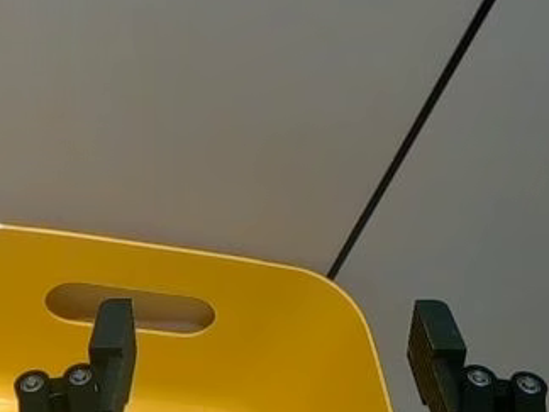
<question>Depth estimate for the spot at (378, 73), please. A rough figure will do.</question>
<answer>about 24 cm</answer>
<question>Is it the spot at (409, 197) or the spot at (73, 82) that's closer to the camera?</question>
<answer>the spot at (73, 82)</answer>
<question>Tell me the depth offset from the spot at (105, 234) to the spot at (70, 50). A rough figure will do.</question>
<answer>about -7 cm</answer>
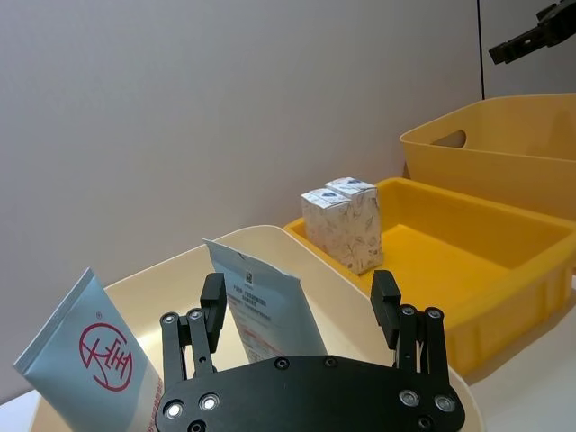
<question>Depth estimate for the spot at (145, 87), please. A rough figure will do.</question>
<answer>about 36 cm</answer>
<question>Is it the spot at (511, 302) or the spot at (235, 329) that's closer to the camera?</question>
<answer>the spot at (511, 302)</answer>
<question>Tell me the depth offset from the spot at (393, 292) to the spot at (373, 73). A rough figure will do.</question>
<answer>about 29 cm</answer>
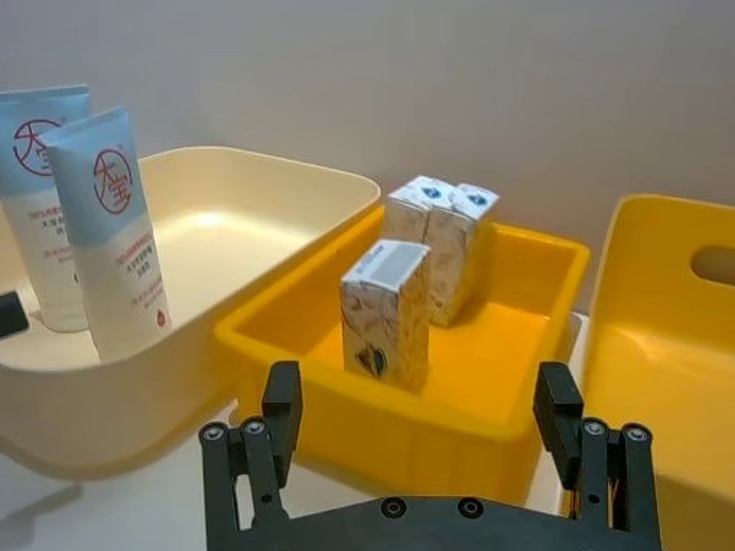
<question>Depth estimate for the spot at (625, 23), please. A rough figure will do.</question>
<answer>about 39 cm</answer>
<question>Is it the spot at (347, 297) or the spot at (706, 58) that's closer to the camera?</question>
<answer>the spot at (347, 297)</answer>
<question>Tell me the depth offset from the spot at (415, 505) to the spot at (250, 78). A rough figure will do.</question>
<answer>about 44 cm</answer>
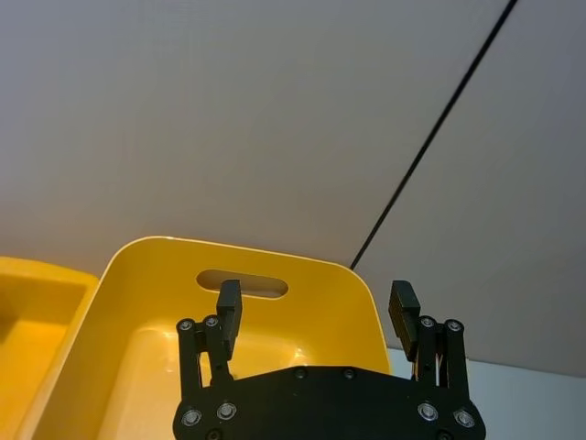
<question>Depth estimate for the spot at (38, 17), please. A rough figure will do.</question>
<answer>about 18 cm</answer>
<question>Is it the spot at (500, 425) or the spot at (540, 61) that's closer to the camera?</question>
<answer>the spot at (540, 61)</answer>
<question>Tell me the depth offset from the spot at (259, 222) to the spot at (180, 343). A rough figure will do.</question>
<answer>about -14 cm</answer>
